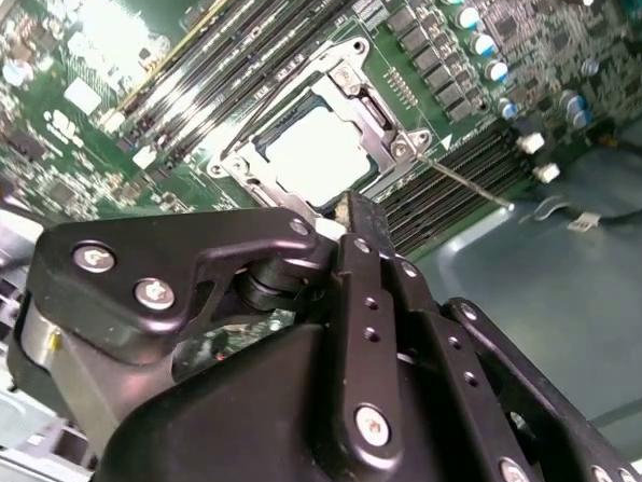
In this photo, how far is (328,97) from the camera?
0.203m

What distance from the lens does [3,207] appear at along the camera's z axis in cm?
22.6

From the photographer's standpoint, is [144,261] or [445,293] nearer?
[144,261]

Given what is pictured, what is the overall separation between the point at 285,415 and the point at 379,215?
0.331ft

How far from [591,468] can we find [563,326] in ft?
0.365

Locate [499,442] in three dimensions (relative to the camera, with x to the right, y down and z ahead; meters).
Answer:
(0.031, 0.035, 0.072)

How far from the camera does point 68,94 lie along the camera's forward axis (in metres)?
0.206

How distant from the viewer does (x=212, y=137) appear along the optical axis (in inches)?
8.54

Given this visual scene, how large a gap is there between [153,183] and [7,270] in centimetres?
12.3

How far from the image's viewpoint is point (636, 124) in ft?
0.718

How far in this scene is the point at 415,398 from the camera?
0.277 feet

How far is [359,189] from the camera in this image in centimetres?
23.3

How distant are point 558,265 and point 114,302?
0.645 ft

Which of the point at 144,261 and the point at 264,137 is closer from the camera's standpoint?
the point at 144,261

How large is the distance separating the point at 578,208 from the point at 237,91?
177 mm

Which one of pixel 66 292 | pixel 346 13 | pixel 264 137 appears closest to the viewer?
pixel 66 292

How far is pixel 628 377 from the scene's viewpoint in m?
0.153

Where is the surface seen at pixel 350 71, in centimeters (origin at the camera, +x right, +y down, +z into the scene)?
(1.4, -7.9, 19.9)

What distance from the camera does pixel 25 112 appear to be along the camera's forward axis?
210 mm

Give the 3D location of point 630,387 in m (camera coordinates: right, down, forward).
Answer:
(0.112, 0.053, 0.150)

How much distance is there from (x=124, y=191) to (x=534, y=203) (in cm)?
22.6

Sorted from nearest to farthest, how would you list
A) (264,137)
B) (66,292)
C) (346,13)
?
(66,292)
(346,13)
(264,137)

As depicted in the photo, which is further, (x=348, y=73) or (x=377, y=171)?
(x=377, y=171)
